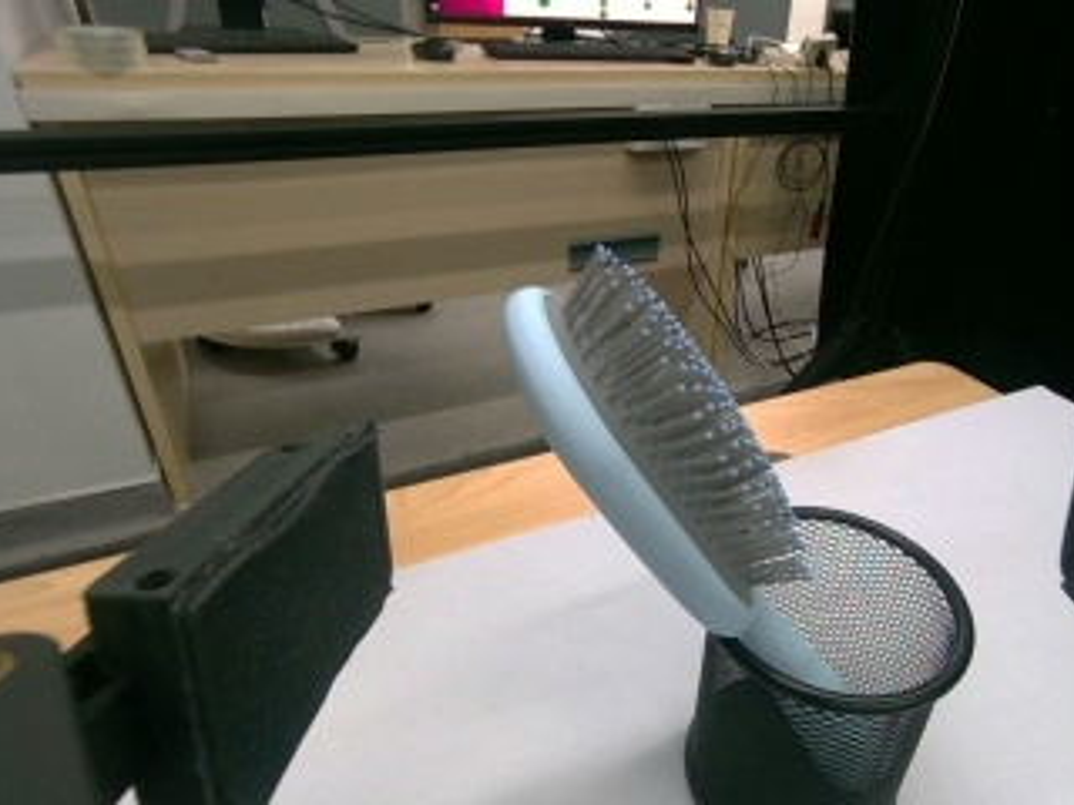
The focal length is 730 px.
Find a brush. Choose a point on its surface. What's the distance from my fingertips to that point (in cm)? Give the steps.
Where the fingertips would meet: pixel (708, 450), depth ≈ 11.4 cm
Brush: pixel (652, 441), depth ≈ 17.2 cm
Forward = object depth − fingertip depth = 17.2 − 11.4 = 5.8 cm
Right of the fingertips ≈ -0.8 cm
Down from the fingertips ≈ 0.2 cm
Distance = √(forward² + right² + down²) = √(5.8² + (-0.8)² + 0.2²) = 5.9 cm
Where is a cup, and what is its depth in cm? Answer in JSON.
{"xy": [793, 746], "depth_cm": 22.3}
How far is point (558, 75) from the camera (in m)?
1.310
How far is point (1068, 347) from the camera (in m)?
1.378
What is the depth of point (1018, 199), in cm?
142.4
